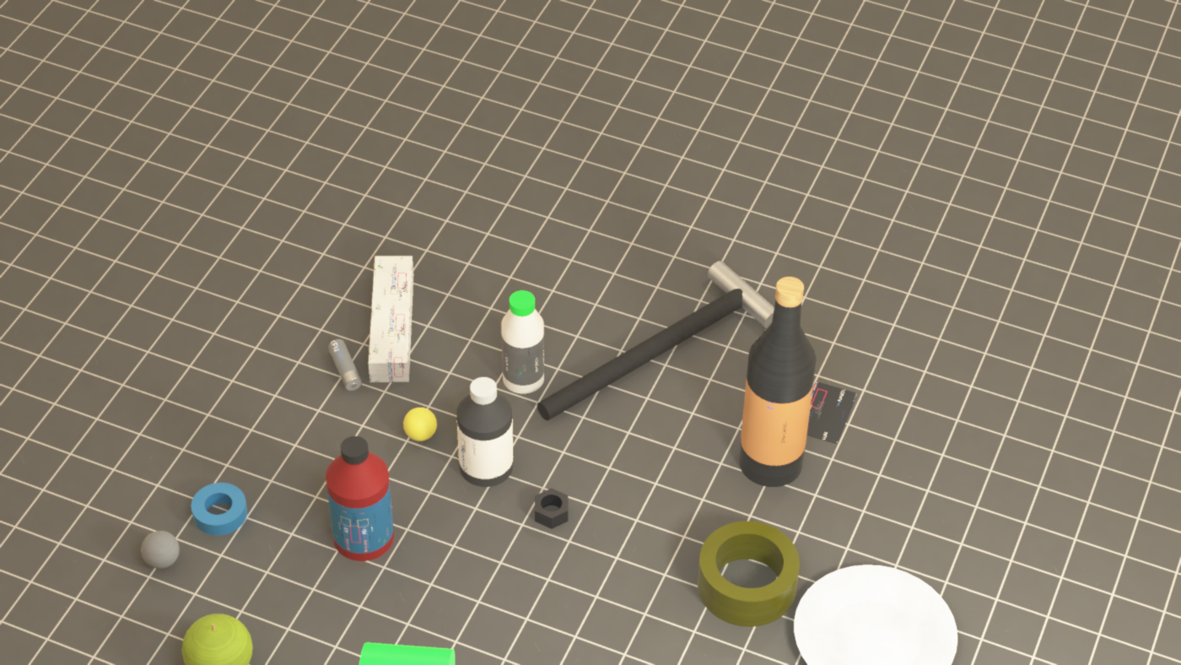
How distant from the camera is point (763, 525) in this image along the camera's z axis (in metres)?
2.56

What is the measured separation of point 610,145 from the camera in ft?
10.02

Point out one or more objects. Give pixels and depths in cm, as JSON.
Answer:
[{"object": "battery", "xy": [345, 364], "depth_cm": 275.2}, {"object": "card", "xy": [829, 412], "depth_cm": 273.6}]

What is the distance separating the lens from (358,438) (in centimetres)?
249.0

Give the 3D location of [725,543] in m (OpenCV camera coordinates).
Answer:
(0.152, 0.237, 2.548)

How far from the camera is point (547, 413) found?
2.71 m

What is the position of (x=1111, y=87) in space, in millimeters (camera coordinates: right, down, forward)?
(724, -341, 3145)

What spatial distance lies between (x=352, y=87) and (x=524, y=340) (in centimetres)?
61.9

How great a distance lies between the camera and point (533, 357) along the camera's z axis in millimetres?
2709

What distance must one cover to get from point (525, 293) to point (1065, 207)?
77.7 cm

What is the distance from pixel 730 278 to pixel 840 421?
0.25 m

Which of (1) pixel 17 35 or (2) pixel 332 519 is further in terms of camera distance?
(1) pixel 17 35

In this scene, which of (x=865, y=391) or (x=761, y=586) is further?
(x=865, y=391)

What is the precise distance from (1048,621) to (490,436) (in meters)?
0.66

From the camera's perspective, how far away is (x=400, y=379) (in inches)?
108.58

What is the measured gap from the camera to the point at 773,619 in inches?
99.45

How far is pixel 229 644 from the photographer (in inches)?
95.40

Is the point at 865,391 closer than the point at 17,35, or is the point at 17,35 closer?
the point at 865,391
